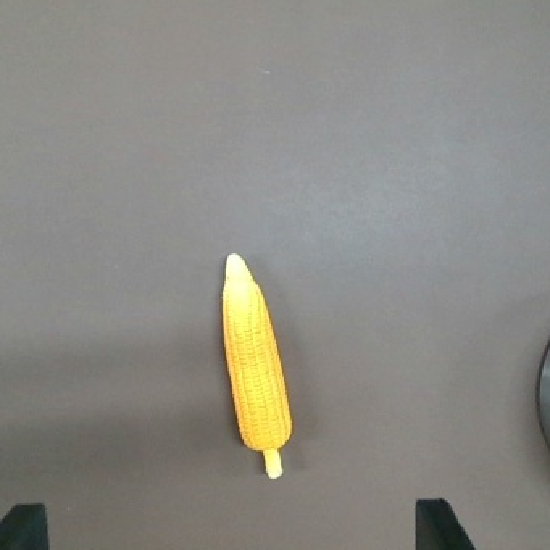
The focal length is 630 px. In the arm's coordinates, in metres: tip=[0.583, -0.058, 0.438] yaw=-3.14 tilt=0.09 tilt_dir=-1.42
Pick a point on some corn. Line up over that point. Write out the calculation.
Corn: at (250, 350)
Where the gripper would land: (265, 338)
Offset right in the image ≈ -0.013 m
Offset up in the image ≈ -0.010 m
Image right, in the arm's axes = (cos(yaw), sin(yaw)) = (cos(-3.14), sin(-3.14)) = (-1.000, -0.002)
Image up, in the arm's axes = (-sin(yaw), cos(yaw)) = (0.002, -1.000)
Move = offset right × image right + offset up × image up = -0.013 × (-1.000, -0.002) + (-0.010) × (0.002, -1.000) = (0.013, 0.010) m
Target = tip + move = (0.583, -0.058) + (0.013, 0.010) = (0.596, -0.048) m
Length of the move = √(0.013² + 0.010²) = 0.016 m
Lined up before moving (within 0.02 m)? 0.016 < 0.02, so yes
